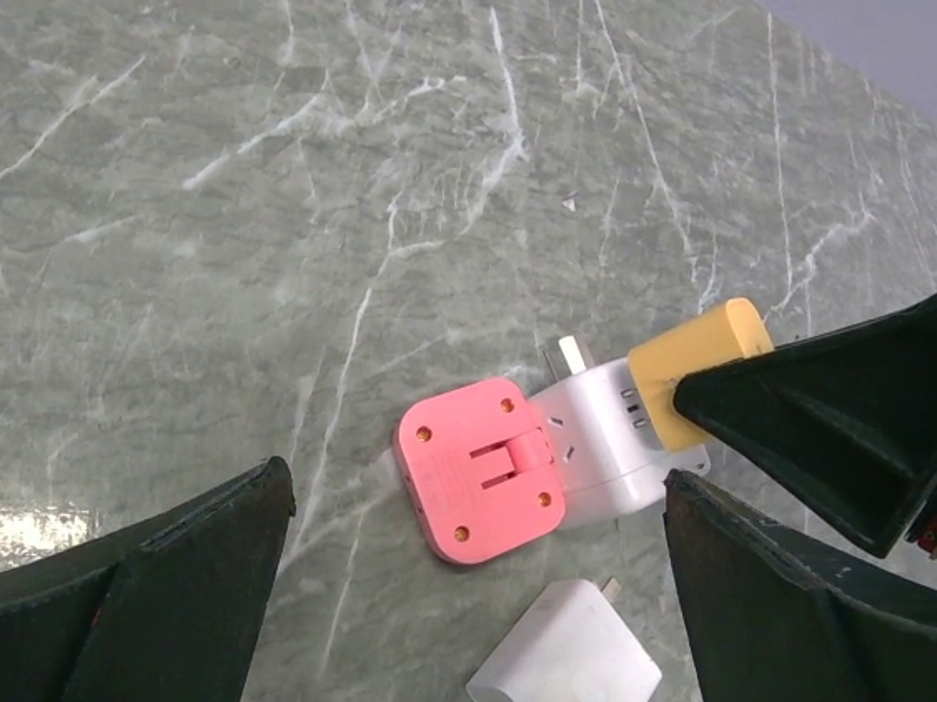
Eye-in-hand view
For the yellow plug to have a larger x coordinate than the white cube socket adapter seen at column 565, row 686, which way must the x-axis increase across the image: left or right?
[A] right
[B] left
A
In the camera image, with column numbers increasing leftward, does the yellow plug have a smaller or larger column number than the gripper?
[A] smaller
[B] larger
A
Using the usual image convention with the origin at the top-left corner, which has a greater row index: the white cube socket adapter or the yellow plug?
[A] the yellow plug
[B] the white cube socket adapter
B
